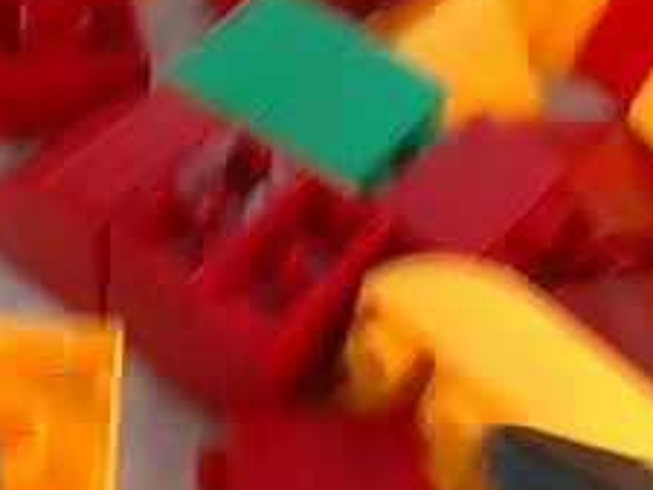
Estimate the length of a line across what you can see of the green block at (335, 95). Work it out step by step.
Real size ≈ 3.8 cm
Edge pixels: (215, 25), (423, 147)
Size in pixels = sqrt((423 - 215)^2 + (147 - 25)^2) = 241 px
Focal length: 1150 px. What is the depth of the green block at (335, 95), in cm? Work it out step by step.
Distance = focal length * real size / size in pixels = 1150 * 3.8 / 241 = 18.1 cm
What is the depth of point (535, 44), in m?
0.212
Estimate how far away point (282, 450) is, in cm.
15.0
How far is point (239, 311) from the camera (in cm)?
15.0
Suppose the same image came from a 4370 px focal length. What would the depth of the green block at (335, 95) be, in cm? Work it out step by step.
Distance = focal length * real size / size in pixels = 4370 * 3.8 / 241 = 68.9 cm
